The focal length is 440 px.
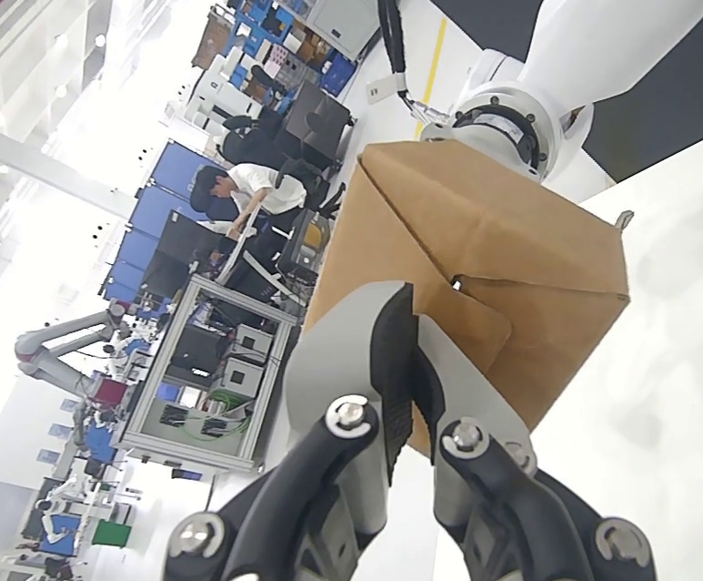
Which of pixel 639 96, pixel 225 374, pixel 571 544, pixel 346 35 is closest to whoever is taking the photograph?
pixel 571 544

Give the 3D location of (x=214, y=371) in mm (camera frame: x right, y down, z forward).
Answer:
(-1122, 663, 3681)

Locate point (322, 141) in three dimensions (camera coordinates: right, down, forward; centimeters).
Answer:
(-28.2, -148.0, 450.9)

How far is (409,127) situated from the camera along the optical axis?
3378 millimetres

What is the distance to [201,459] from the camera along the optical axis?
2930 mm

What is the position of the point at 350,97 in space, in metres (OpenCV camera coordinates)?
(-0.005, -2.420, 5.668)

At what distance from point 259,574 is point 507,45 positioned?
118.7cm

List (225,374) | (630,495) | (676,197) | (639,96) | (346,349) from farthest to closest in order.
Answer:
(225,374) → (639,96) → (676,197) → (630,495) → (346,349)

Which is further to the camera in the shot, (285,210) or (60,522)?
(60,522)

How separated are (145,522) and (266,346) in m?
3.897

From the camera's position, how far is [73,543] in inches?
248.62

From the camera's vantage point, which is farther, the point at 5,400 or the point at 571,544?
the point at 5,400

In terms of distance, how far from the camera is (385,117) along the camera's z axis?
4.018m

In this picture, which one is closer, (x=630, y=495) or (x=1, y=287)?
(x=630, y=495)

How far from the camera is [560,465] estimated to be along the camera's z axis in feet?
1.560

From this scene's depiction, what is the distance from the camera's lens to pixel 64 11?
714.0cm

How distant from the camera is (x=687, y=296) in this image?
1.391 ft

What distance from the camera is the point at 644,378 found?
43.0 cm

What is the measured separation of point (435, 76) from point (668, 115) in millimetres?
2658

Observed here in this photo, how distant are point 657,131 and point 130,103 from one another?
26.728 feet

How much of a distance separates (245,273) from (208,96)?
7.061ft

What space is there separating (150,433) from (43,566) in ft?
18.778

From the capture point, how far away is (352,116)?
5155 mm
